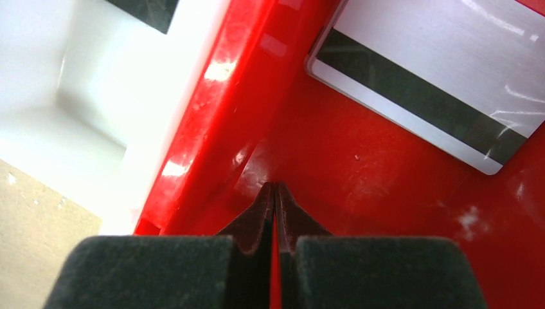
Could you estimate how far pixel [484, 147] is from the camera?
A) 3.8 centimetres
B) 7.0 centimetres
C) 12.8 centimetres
C
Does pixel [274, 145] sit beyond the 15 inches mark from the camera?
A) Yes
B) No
B
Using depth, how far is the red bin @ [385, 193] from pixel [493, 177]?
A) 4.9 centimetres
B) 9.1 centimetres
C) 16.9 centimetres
A
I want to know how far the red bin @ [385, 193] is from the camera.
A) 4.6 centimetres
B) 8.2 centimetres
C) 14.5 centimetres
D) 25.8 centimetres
C
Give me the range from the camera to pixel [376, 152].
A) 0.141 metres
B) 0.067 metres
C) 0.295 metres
A
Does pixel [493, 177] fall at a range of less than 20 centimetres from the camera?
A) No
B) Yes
B
